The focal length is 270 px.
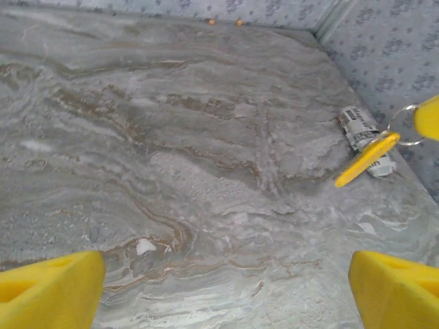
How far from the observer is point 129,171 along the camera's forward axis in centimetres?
34.9

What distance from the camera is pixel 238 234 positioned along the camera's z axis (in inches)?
14.21

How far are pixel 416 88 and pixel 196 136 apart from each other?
1.801ft

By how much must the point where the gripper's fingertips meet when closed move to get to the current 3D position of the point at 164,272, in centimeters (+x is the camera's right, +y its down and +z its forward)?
(-6.8, 8.6, 21.2)

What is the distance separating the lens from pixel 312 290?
0.358 meters

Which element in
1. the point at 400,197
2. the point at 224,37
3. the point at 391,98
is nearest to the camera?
the point at 400,197

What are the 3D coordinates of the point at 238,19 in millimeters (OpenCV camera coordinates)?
(37, -351, 645)

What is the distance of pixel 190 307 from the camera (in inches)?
11.65

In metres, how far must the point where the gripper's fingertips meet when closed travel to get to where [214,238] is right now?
0.260

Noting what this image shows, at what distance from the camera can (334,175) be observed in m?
0.486

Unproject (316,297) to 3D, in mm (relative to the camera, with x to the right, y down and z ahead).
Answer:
(125, 176, 356)

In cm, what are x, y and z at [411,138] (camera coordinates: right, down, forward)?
(45.9, -6.4, 64.9)

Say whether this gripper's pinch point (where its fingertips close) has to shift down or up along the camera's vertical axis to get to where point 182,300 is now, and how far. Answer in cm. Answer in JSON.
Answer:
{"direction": "down", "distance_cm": 11.5}

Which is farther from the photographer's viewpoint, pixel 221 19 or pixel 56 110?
pixel 221 19

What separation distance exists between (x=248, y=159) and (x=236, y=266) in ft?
0.548

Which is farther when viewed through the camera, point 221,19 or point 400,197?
point 221,19

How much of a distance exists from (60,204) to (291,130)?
15.21 inches

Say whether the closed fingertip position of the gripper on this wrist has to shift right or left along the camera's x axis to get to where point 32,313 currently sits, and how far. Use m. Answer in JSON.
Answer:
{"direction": "left", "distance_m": 0.045}

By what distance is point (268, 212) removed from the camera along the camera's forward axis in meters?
0.395

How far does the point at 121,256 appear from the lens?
297 millimetres

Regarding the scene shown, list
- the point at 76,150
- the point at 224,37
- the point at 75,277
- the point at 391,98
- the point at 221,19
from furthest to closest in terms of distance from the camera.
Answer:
the point at 391,98 → the point at 221,19 → the point at 224,37 → the point at 76,150 → the point at 75,277

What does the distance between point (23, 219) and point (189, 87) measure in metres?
0.307

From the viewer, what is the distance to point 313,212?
1.395ft

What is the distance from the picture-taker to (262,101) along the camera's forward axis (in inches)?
20.31

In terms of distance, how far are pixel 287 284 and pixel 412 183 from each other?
39.7cm

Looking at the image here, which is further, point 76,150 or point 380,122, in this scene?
point 380,122

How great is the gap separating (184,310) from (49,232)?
16.7cm
